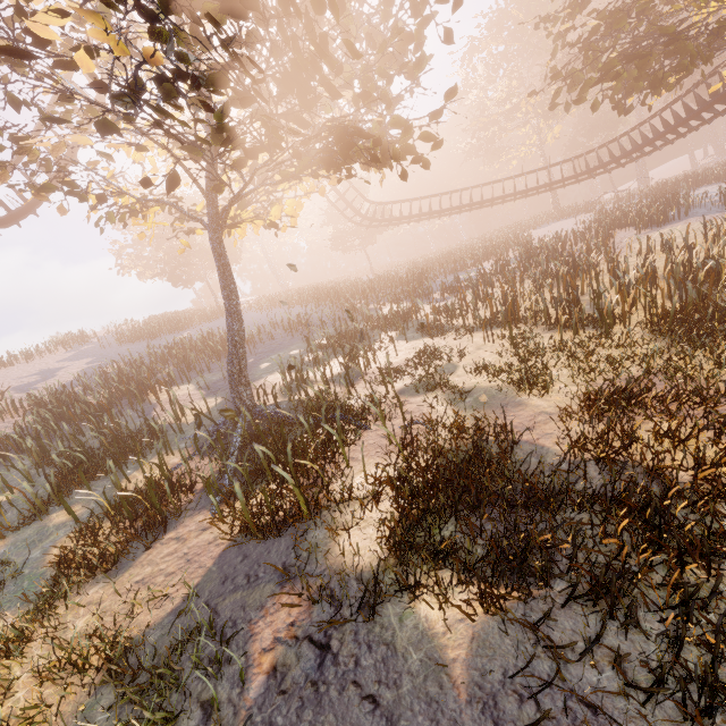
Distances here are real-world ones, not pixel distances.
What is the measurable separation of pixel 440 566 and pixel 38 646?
5.83 metres

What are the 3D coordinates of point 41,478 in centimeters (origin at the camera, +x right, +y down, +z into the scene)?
(-954, 341, 1077)

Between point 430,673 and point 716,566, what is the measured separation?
118 inches

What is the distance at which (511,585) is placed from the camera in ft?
13.2

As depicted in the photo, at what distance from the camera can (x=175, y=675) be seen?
409 centimetres

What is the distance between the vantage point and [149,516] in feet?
24.2

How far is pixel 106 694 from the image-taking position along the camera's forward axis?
13.8ft

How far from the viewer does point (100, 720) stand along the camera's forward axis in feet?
12.9

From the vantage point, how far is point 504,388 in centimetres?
866

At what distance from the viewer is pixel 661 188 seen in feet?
116

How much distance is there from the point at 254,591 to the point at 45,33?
8.47 metres

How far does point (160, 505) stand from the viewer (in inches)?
297

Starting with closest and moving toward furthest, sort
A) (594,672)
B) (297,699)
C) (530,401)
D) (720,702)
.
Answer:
(720,702)
(594,672)
(297,699)
(530,401)

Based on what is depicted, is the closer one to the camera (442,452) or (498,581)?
(498,581)

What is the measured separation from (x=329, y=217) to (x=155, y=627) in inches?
1695

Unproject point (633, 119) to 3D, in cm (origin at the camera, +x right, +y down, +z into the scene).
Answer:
(4882, -4391, 6550)

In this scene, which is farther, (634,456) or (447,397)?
(447,397)

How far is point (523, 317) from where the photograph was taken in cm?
1335

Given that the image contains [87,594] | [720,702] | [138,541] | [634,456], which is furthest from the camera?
[138,541]

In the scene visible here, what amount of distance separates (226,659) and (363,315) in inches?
638

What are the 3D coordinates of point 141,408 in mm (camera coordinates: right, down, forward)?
(-8200, 1699, 13422)

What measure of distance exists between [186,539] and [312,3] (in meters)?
8.48
